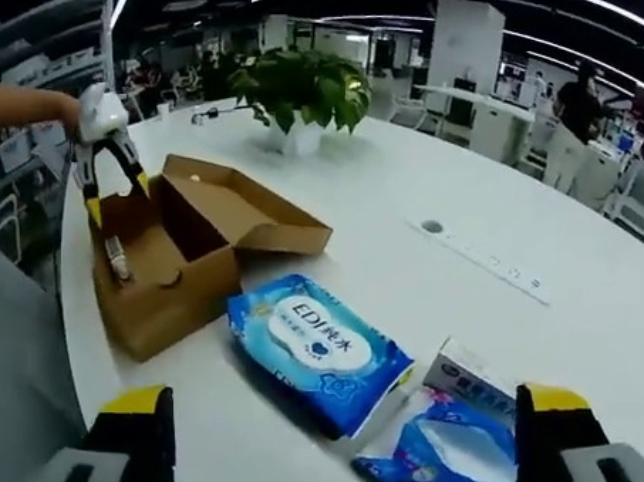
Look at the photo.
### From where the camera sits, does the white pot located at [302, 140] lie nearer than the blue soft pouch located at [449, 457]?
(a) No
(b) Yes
(a) No

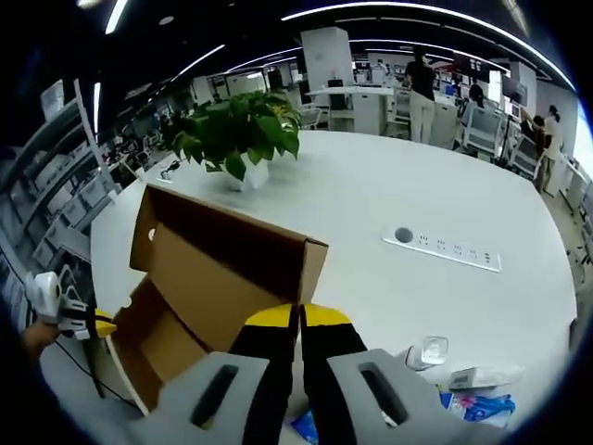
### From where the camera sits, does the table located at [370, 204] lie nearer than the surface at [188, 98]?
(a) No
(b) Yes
(b) Yes

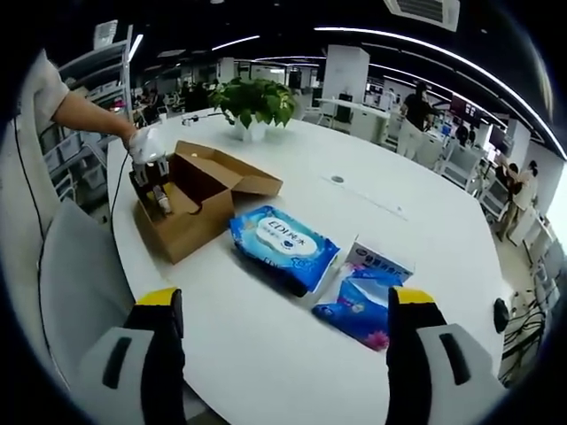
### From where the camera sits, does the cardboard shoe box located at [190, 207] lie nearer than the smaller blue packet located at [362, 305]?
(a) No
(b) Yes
(a) No

